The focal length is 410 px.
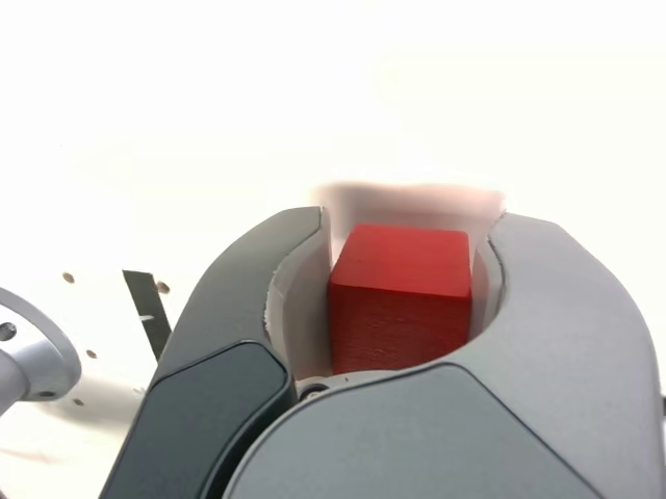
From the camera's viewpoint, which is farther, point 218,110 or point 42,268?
point 42,268

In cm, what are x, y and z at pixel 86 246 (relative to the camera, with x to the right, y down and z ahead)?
(-13.7, -0.2, 22.7)

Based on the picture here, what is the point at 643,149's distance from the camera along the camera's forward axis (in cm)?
14.1

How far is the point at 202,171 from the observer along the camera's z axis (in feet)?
0.607

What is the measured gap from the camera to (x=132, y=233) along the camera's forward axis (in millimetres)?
214

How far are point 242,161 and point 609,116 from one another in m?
0.140

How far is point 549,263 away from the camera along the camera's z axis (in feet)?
0.261

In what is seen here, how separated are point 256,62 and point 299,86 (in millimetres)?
19

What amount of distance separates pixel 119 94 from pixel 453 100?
139 millimetres

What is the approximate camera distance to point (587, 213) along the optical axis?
0.515 feet

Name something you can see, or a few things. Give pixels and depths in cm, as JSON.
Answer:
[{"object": "bench", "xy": [311, 95], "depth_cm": 15.7}]

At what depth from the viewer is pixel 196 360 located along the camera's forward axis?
73 mm

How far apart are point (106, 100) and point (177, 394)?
0.159 m

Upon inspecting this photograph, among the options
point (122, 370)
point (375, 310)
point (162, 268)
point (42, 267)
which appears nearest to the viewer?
point (375, 310)

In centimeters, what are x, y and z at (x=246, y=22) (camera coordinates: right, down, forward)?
(-3.1, -8.4, 14.8)

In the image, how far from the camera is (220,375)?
0.070m

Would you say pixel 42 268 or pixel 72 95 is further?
pixel 42 268

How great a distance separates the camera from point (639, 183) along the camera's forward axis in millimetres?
147
